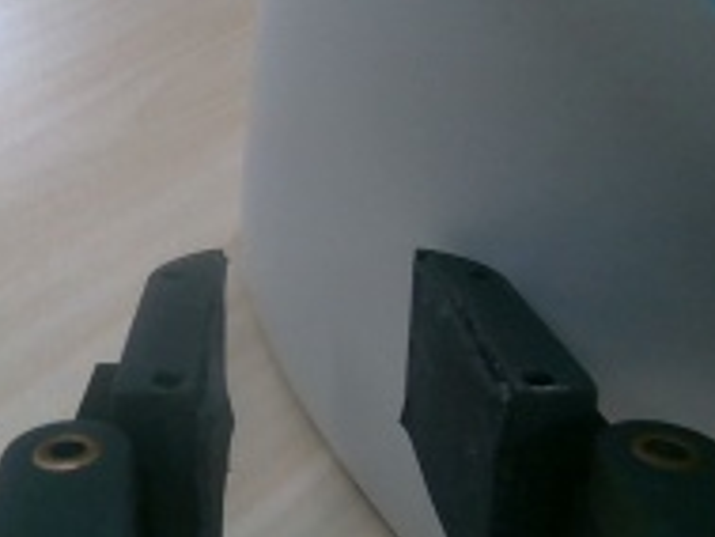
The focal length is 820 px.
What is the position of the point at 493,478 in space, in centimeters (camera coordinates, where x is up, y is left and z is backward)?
(-2.0, -1.2, -8.0)

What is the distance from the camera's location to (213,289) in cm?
9.4

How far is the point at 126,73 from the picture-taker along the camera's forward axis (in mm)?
237

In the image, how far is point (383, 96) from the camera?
0.105m

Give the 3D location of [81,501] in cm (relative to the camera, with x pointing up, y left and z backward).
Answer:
(-1.8, 2.1, -6.1)

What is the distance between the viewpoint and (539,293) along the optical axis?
0.322ft

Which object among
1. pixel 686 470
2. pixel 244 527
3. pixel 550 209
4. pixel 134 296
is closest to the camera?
pixel 686 470

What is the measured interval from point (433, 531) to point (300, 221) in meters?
0.065

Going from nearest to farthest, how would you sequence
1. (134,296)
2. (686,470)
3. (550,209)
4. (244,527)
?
(686,470) < (550,209) < (244,527) < (134,296)

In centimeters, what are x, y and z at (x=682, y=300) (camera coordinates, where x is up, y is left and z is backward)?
(-0.3, -3.2, -8.8)

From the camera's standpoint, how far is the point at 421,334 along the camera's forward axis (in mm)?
100

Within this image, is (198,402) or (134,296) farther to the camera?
(134,296)

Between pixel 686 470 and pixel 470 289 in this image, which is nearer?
pixel 686 470

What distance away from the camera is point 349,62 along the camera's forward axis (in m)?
0.111

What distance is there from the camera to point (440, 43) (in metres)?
0.094

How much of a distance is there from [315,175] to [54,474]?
0.279 ft

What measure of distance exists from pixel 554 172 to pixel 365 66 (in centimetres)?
3.0

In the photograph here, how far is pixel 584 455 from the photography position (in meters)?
0.079

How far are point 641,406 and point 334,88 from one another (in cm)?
5.9

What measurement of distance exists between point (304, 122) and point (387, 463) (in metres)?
0.072

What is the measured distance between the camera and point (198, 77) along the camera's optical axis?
0.242m

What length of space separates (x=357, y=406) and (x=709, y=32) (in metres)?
0.108

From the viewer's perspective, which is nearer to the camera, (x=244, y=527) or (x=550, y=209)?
(x=550, y=209)
